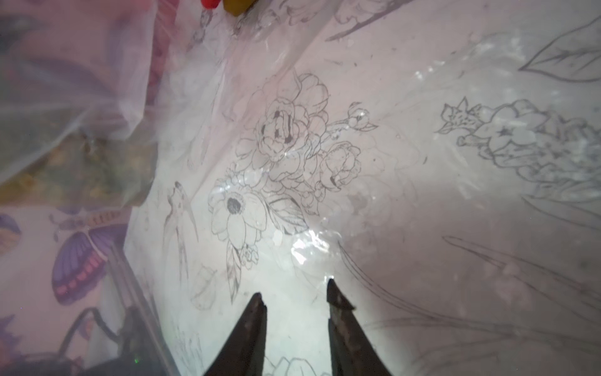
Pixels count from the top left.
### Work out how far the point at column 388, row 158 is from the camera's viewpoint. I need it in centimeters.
About 12.2cm

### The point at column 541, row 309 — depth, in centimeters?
About 7.9cm

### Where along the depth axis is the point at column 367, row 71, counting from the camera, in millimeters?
About 138mm

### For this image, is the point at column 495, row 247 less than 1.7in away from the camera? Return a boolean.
False

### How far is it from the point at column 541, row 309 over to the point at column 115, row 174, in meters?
About 0.461m

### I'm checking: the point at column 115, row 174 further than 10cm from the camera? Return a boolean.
True

